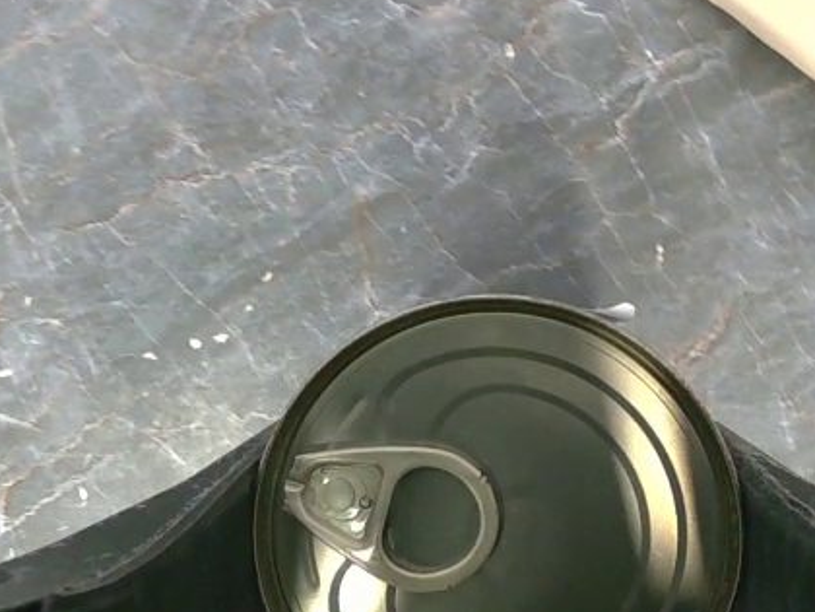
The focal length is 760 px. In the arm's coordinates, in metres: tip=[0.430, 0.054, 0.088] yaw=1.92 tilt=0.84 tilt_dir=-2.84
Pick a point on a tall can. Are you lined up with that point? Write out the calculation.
Tall can: pixel (499, 533)
Spot straight below the gripper: (496, 447)
Gap right in the image ~ -0.001 m
Gap up in the image ~ -0.008 m
Image right, in the arm's axes = (cos(yaw), sin(yaw)) = (cos(1.92), sin(1.92)) = (-0.342, 0.940)
Image up, in the arm's axes = (-sin(yaw), cos(yaw)) = (-0.940, -0.342)
Move = gap right * image right + gap up * image up = -0.001 * (-0.342, 0.940) + (-0.008) * (-0.940, -0.342) = (0.008, 0.002) m
New position = tip + move = (0.430, 0.054) + (0.008, 0.002) = (0.438, 0.056) m
Distance to move = sqrt(0.008**2 + 0.002**2) = 0.008 m
Lined up (within 0.02 m)? 0.008 < 0.02, so yes
